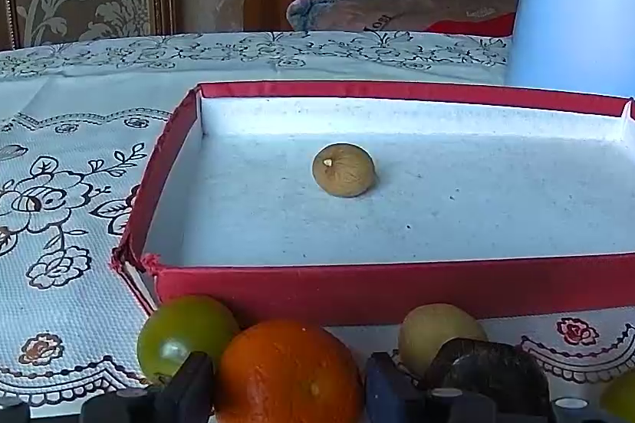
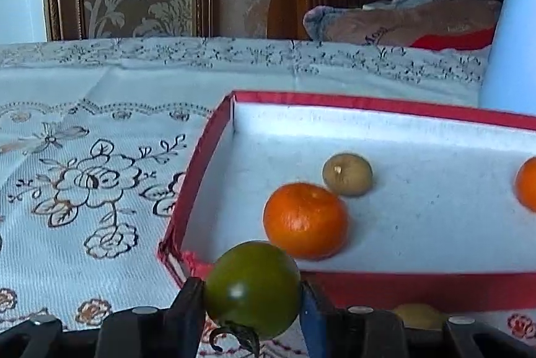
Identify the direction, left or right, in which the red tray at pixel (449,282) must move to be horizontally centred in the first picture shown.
Left
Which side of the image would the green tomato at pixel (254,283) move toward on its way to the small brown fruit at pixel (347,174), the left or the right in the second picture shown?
Right
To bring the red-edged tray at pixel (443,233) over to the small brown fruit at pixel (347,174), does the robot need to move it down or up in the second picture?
Up
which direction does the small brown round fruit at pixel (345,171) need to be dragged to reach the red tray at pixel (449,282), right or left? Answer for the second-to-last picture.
Right
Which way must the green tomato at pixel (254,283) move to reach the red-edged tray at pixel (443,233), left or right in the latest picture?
Right
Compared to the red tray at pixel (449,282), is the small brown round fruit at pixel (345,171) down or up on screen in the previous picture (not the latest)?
Up
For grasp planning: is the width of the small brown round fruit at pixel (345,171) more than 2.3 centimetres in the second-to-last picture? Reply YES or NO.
YES
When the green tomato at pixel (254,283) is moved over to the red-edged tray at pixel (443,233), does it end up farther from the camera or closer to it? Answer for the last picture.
Farther
